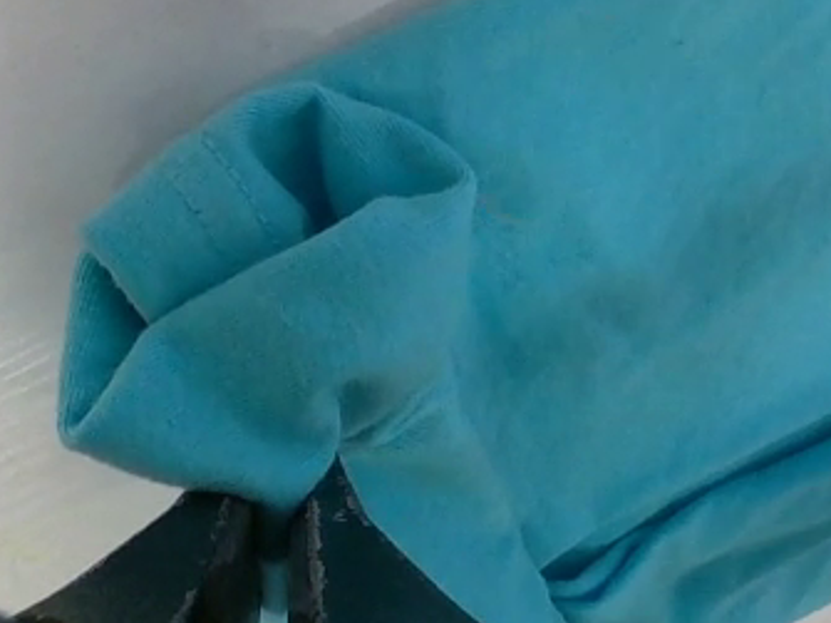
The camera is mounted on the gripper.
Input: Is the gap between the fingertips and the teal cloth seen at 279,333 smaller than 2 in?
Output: yes
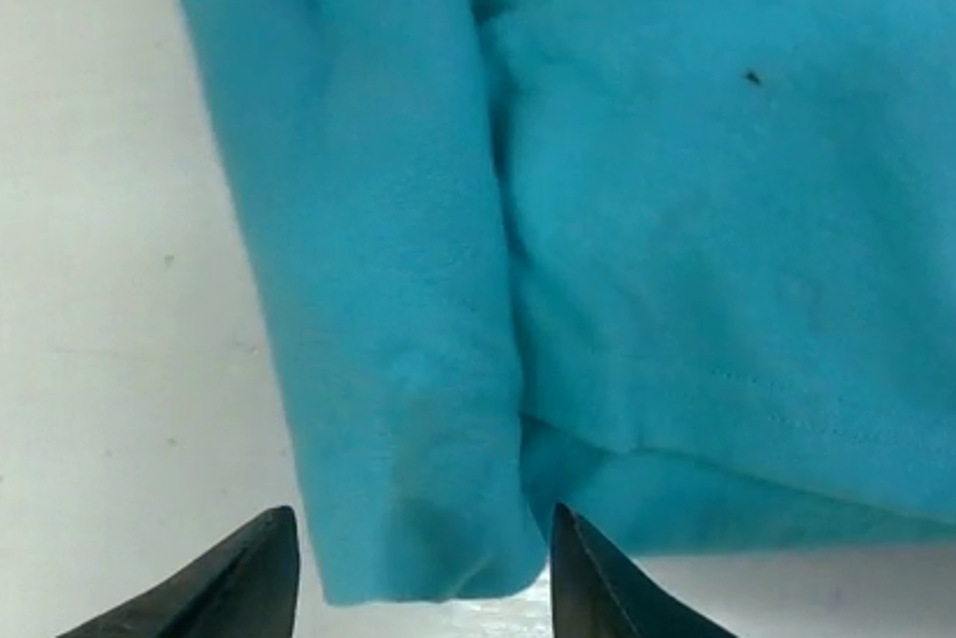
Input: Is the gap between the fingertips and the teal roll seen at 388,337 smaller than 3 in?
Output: yes
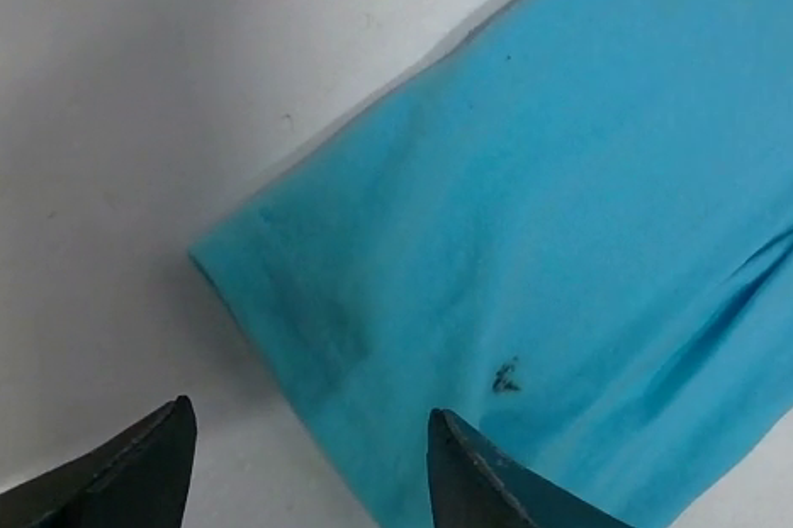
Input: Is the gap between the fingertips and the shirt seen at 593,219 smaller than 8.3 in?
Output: yes
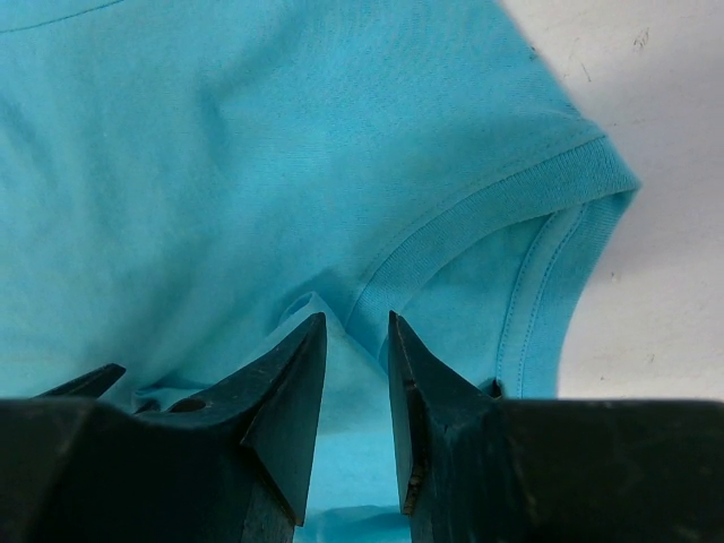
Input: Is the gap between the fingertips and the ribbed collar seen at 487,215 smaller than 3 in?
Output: yes
